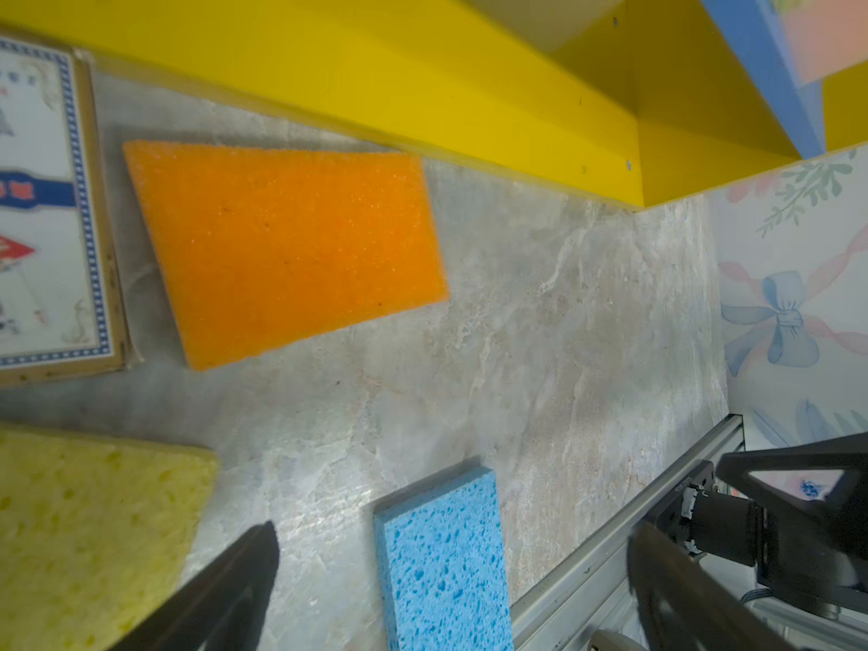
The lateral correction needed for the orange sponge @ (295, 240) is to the left.
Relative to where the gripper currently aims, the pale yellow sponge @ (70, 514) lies 11 centimeters left and 0 centimeters up.
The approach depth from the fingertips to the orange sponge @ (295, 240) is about 8 centimeters.
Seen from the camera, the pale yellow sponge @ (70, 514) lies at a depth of 10 centimeters.
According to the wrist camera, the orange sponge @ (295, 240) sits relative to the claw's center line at 5 centimeters up.
